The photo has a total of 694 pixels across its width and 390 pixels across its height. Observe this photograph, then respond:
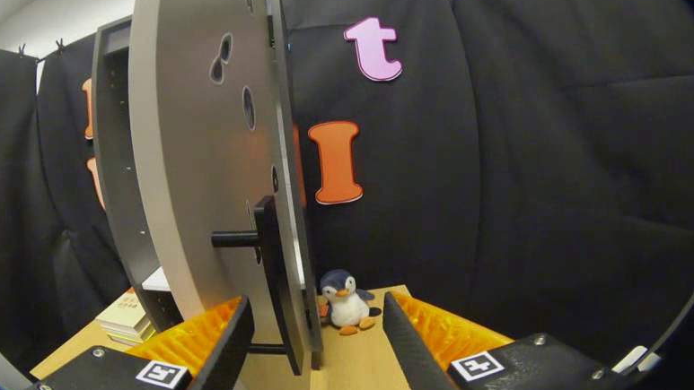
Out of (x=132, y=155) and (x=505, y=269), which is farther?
(x=505, y=269)

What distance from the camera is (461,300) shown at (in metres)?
1.14

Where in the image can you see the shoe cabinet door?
[191,138]

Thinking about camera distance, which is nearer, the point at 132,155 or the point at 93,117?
the point at 93,117

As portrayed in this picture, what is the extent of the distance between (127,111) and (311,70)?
0.63 m

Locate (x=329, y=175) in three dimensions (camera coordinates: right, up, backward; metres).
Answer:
(-0.061, 0.077, -1.004)

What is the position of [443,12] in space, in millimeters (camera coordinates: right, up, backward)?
(397, 789, -879)

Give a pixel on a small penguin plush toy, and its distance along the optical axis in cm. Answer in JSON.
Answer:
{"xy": [347, 301], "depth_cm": 79.7}

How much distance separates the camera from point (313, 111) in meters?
0.96

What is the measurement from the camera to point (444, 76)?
0.94 metres

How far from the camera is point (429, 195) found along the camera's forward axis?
1029 mm

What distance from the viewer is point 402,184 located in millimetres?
1019

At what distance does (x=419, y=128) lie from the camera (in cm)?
98.0

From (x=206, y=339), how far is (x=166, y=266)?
5.1 centimetres

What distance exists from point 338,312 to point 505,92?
0.97 metres

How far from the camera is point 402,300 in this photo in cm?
14.8

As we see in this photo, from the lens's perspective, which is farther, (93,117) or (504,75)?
(504,75)

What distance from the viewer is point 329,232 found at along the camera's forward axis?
105.4 centimetres

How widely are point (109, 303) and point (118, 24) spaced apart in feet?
4.38

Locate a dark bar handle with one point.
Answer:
[268,273]

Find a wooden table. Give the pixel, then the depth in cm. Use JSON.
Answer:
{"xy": [362, 389], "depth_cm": 55.3}
